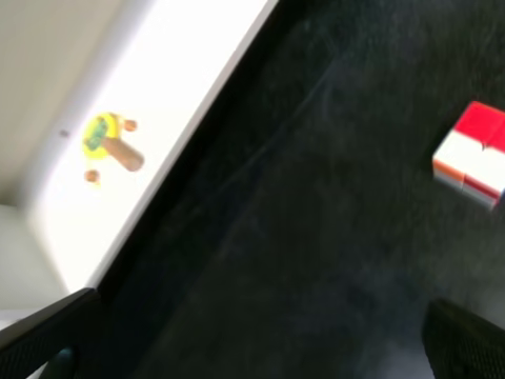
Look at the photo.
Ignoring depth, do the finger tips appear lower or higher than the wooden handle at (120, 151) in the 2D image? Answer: lower
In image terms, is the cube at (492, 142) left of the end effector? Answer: no
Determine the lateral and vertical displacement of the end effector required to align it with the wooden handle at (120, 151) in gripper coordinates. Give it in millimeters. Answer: 154 to the left and 54 down
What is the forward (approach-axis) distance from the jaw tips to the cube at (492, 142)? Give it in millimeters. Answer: 150
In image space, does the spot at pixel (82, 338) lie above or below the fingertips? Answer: below
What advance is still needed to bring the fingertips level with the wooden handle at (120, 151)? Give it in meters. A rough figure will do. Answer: 0.25
